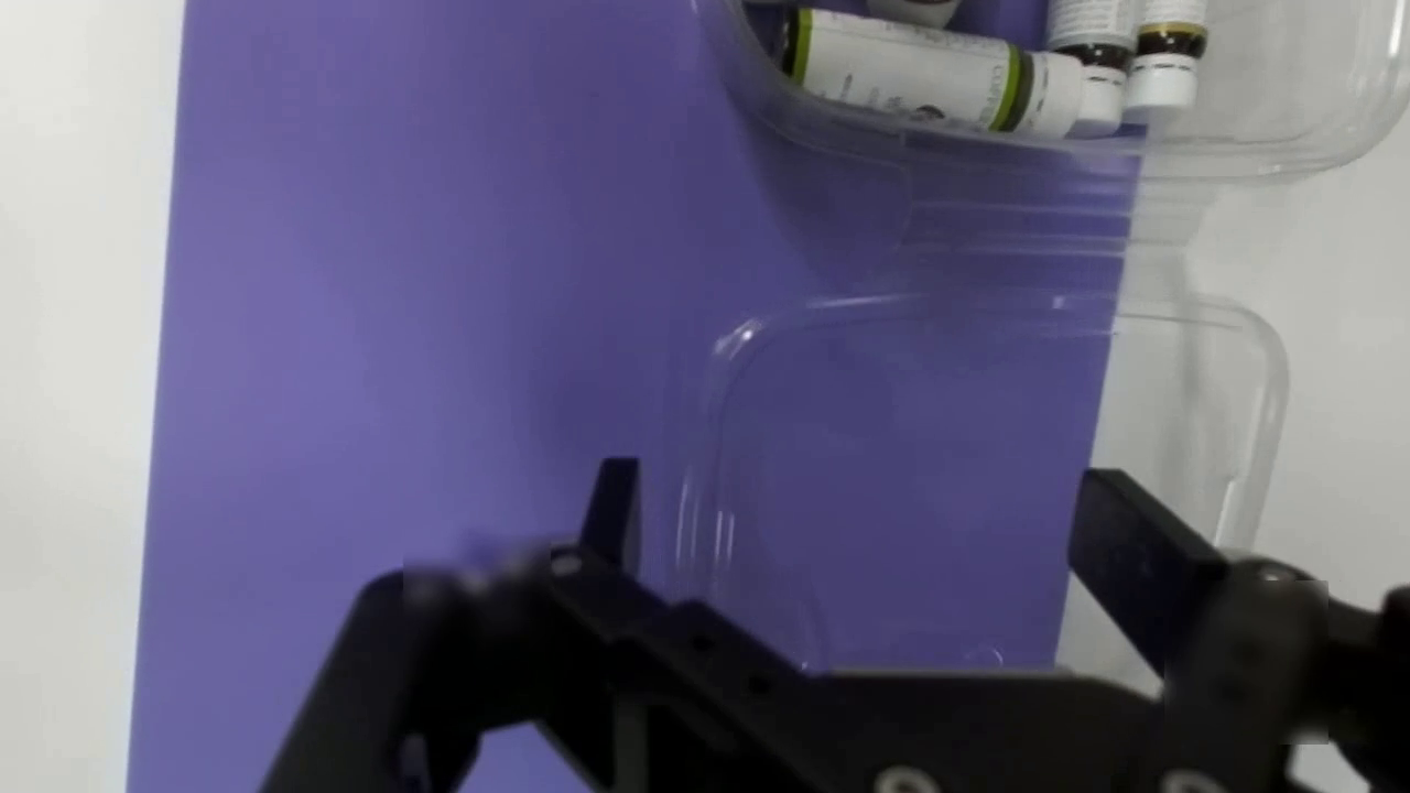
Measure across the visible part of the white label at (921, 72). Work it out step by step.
Actual size: about 5.6 cm
Opposite edges: (800, 52), (1013, 88)
Size in the image = sqrt((1013 - 800)^2 + (88 - 52)^2) = 216 px
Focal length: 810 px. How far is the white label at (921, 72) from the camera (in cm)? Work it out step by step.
Depth = focal length * actual size / size in the image = 810 * 5.6 / 216 = 21.0 cm
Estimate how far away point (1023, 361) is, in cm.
24.9
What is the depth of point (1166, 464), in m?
0.269
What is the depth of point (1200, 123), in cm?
25.9
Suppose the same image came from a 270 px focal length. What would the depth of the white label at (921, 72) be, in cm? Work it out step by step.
Depth = focal length * actual size / size in the image = 270 * 5.6 / 216 = 7.0 cm
